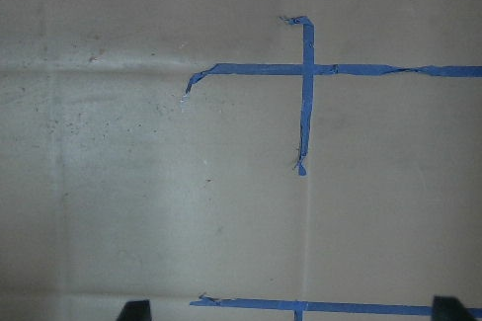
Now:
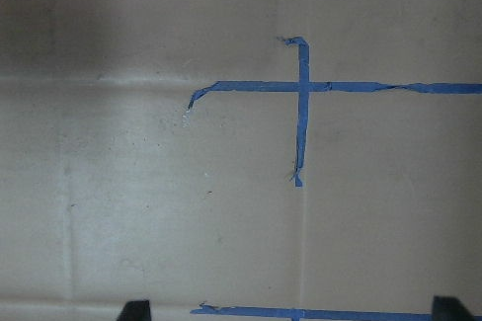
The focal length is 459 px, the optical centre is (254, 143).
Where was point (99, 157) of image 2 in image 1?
[92, 144]
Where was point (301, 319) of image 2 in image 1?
[304, 311]
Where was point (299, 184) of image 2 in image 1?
[303, 172]
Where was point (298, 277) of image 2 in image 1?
[302, 268]
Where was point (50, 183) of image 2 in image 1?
[42, 171]
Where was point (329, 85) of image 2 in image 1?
[335, 68]
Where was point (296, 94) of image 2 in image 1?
[300, 77]
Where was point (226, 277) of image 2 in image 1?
[227, 268]
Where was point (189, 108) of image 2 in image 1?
[186, 92]
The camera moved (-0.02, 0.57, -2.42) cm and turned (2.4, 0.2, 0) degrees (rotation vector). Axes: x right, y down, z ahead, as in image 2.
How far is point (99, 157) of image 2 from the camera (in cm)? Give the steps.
In image 1: (92, 144)
Lens distortion: small
Without the rotation = (92, 144) rotated by (-2.4, -0.2, 0) degrees = (90, 163)
Parallax in x = 90 - 99 = -9 px, too small to triangulate
Depth by eye: about 48.1 cm
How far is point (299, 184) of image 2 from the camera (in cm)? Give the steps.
In image 1: (303, 172)
Lens distortion: small
Without the rotation = (303, 172) rotated by (-2.4, -0.2, 0) degrees = (302, 191)
Parallax in y = 191 - 184 = 7 px, too small to triangulate
Depth by eye: about 47.2 cm
